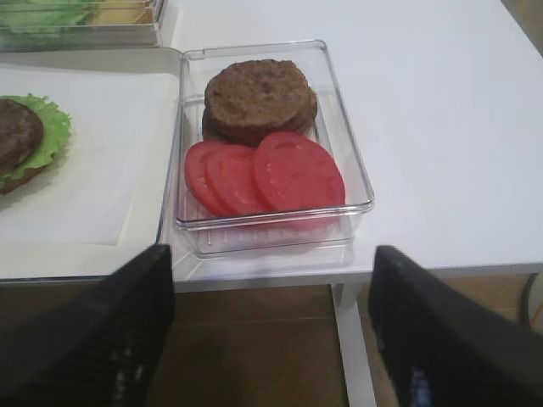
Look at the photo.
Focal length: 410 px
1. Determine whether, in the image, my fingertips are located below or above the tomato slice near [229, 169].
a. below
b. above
a. below
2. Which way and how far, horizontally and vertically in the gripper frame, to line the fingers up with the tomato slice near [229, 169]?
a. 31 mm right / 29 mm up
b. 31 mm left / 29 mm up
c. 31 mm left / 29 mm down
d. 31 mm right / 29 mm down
c. 31 mm left / 29 mm down
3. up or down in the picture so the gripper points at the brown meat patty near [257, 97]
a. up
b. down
a. up
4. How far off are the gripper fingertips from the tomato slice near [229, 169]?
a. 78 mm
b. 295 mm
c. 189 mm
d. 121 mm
c. 189 mm
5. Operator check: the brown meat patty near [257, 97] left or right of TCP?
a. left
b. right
a. left
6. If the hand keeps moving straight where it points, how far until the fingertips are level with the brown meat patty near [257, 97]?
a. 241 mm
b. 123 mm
a. 241 mm
